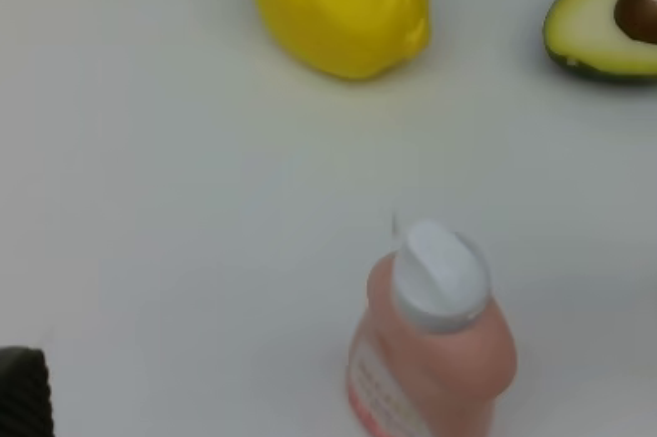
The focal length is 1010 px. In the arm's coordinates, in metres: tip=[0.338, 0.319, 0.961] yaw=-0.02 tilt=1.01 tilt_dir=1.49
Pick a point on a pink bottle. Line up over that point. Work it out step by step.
Pink bottle: pixel (432, 354)
Where the gripper would land: below the picture
Gap right in the picture ≈ 0.034 m
Gap up in the picture ≈ 0.068 m
Picture right, in the arm's axes = (cos(yaw), sin(yaw)) = (cos(-0.02), sin(-0.02)) = (1.000, -0.020)
Picture up, in the arm's axes = (-sin(yaw), cos(yaw)) = (0.020, 1.000)
Move = gap right * picture right + gap up * picture up = 0.034 * (1.000, -0.020) + 0.068 * (0.020, 1.000) = (0.035, 0.067) m
Target = tip + move = (0.338, 0.319) + (0.035, 0.067) = (0.373, 0.386) m
Length of the move = sqrt(0.035^2 + 0.067^2) = 0.076 m
Lined up before the move (within 0.02 m)? 0.076 >= 0.02, so no
